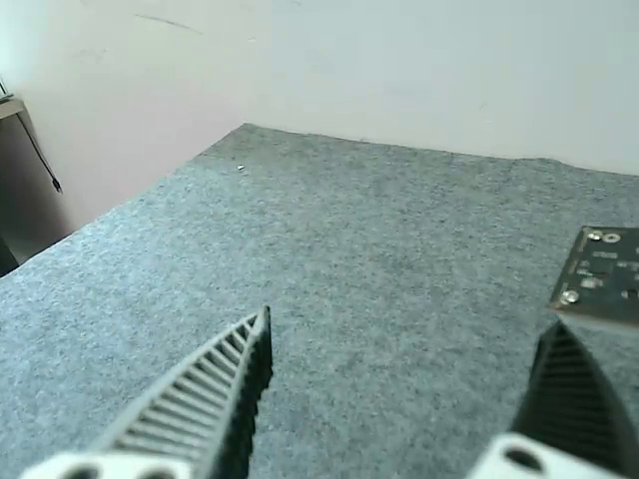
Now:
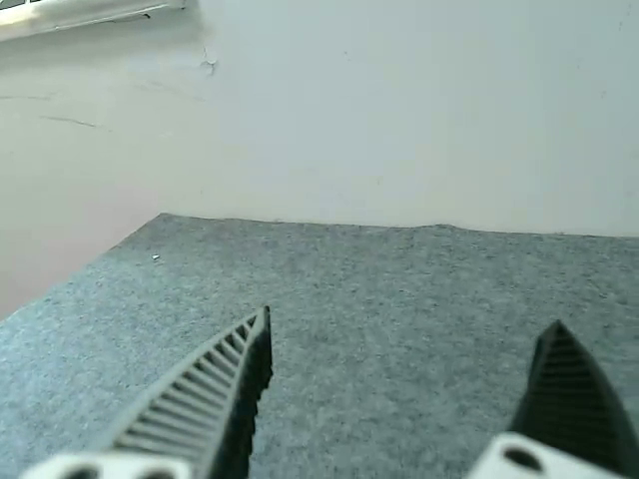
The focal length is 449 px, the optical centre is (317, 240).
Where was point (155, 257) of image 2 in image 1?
[240, 168]
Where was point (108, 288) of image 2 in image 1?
[196, 194]
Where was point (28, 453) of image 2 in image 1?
[131, 338]
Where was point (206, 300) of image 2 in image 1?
[290, 215]
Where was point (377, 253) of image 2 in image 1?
[469, 184]
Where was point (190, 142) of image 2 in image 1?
[280, 49]
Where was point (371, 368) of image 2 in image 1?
[457, 302]
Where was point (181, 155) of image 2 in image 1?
[269, 62]
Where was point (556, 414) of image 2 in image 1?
on the gripper
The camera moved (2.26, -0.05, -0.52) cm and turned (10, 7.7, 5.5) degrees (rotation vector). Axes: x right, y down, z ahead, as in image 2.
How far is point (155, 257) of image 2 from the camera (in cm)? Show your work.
Match in image 1: (240, 168)
Lens distortion: small
Corrected for the turn = (240, 168) rotated by (-10, -7.7, -5.5) degrees = (174, 257)
Parallax in x = 174 − 155 = 19 px
Pixels from centre = 174 − 317 = -143 px
Depth = (focal length × move right − pixels from centre × move ahead) / parallax = (449 × 2.26 − (-143) × (-0.52)) / 19 = (1014.74 − 74.36) / 19 = 940.38 / 19 = 49.5 cm
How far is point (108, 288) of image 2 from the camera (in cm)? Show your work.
Match in image 1: (196, 194)
Lens distortion: small
Corrected for the turn = (196, 194) rotated by (-10, -7.7, -5.5) degrees = (128, 288)
Parallax in x = 128 − 108 = 20 px
Pixels from centre = 128 − 317 = -189 px
Depth = (focal length × move right − pixels from centre × move ahead) / parallax = (449 × 2.26 − (-189) × (-0.52)) / 20 = (1014.74 − 98.28) / 20 = 916.46 / 20 = 45.8 cm
